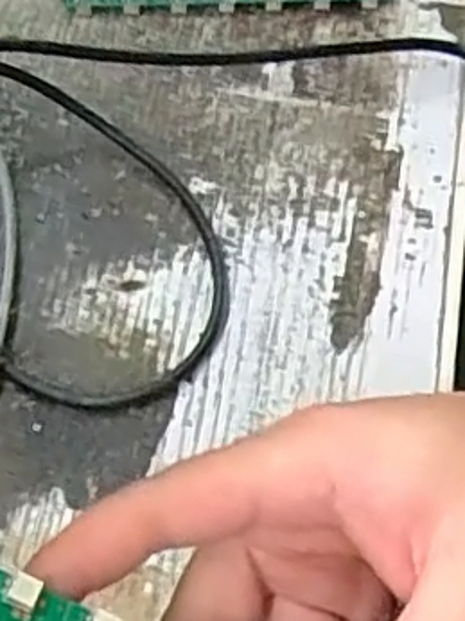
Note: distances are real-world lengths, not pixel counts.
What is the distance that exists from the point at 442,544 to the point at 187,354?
0.132 metres

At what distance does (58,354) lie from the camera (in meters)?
0.336

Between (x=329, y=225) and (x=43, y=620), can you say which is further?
(x=329, y=225)

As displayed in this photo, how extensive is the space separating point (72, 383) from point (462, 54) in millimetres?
196

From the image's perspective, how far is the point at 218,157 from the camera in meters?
0.380

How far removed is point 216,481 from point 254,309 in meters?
0.122

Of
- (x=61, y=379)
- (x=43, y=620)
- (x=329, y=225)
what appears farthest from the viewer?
(x=329, y=225)

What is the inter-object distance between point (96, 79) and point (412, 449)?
0.224 m

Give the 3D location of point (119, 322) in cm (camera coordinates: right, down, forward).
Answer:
(-3.9, 0.4, 34.3)

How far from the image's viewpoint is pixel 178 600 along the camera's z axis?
0.253 meters

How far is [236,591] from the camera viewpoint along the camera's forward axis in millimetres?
251

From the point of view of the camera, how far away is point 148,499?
0.231 m

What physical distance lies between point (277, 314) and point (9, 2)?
0.184 metres

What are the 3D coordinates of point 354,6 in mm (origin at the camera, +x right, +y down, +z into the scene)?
(50, -125, 415)

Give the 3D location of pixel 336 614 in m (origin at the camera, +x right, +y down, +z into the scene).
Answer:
(0.027, 0.078, 0.265)

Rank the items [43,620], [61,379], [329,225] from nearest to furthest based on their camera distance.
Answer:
[43,620] → [61,379] → [329,225]

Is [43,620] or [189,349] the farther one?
[189,349]

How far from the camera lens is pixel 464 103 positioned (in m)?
0.392

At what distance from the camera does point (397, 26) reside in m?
0.414

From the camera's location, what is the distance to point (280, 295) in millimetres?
351

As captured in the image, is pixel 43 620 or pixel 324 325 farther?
pixel 324 325

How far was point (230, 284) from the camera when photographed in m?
0.353

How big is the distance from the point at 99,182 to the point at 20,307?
5.9 cm
